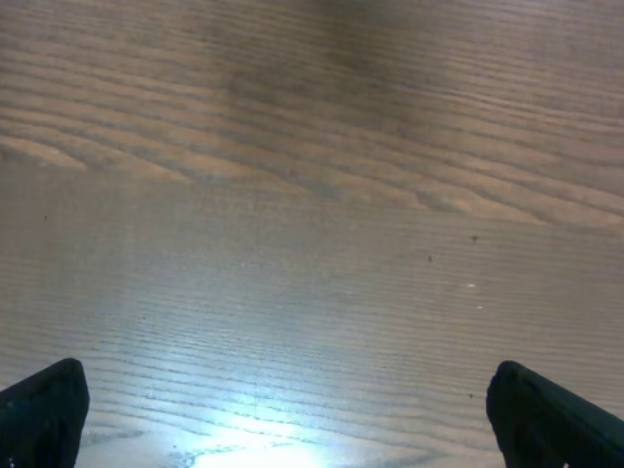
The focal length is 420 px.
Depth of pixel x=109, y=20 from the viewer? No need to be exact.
about 29 cm
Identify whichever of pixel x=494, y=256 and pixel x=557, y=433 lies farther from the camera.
pixel x=494, y=256
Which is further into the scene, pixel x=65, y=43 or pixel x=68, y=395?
pixel x=65, y=43
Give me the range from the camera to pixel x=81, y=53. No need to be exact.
about 29 cm
